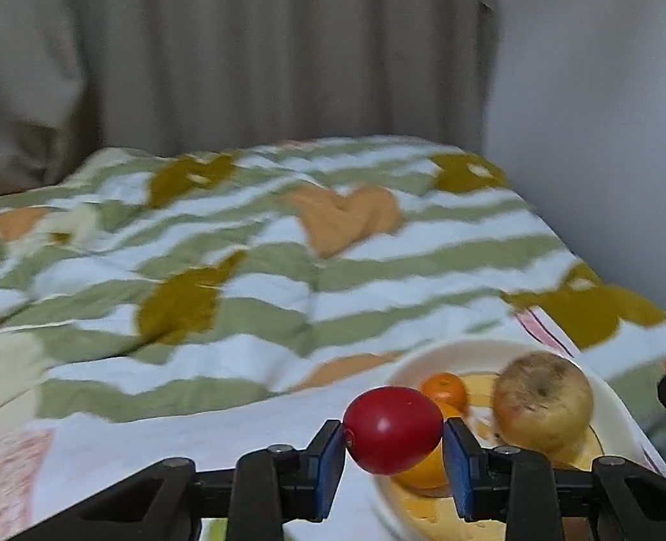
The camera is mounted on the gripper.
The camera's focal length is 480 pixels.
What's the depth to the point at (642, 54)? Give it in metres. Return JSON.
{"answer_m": 0.702}
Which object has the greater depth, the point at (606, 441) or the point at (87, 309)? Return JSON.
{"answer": "point at (87, 309)"}
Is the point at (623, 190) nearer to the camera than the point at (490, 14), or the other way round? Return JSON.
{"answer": "point at (623, 190)"}
